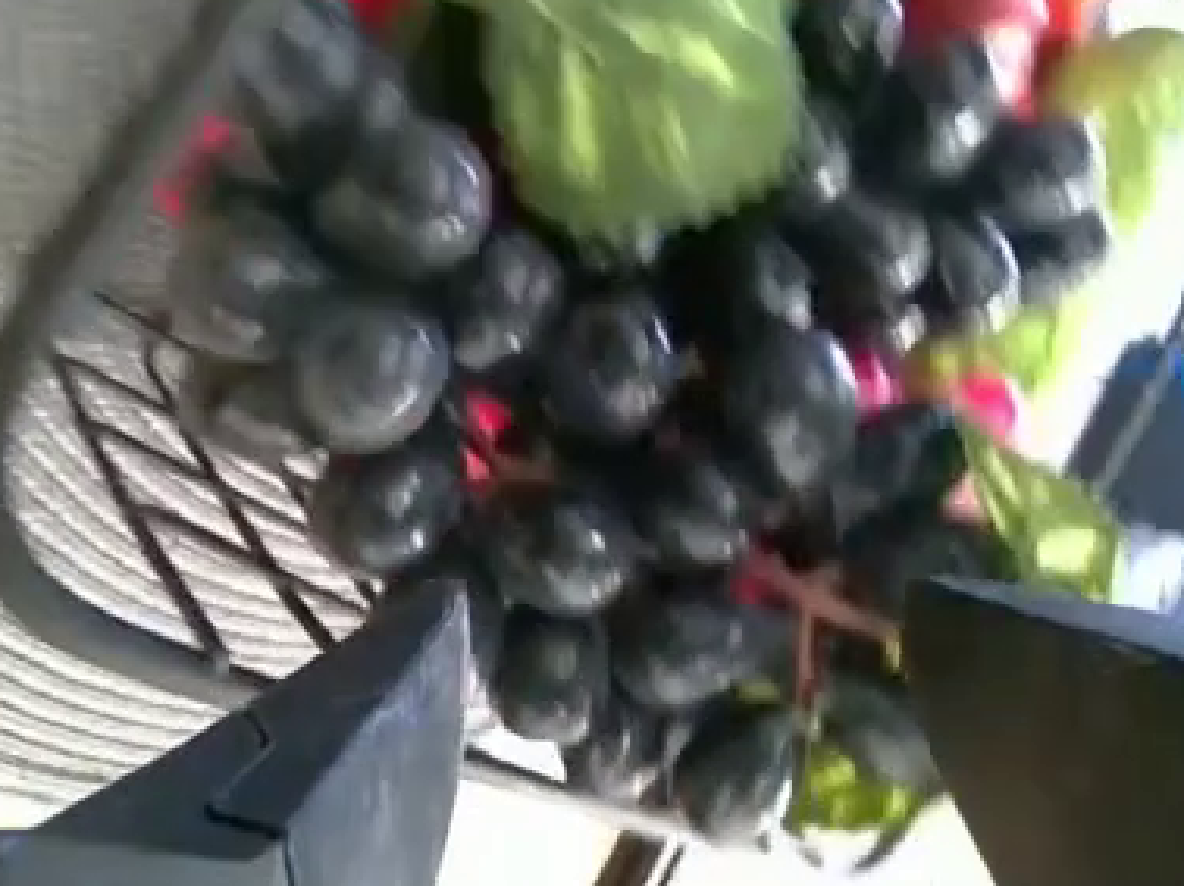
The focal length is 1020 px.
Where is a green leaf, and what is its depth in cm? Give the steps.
Position in the image: (612, 36)
Edge pixels: (483, 67), (800, 67)
Apparent size = 800 - 483 = 317 px
True size ~ 4.1 cm
Distance = focal length * true size / apparent size = 1020 * 4.1 / 317 = 13.2 cm
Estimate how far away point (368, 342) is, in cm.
12.0
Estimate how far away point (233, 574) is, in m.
0.244
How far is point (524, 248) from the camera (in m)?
0.128
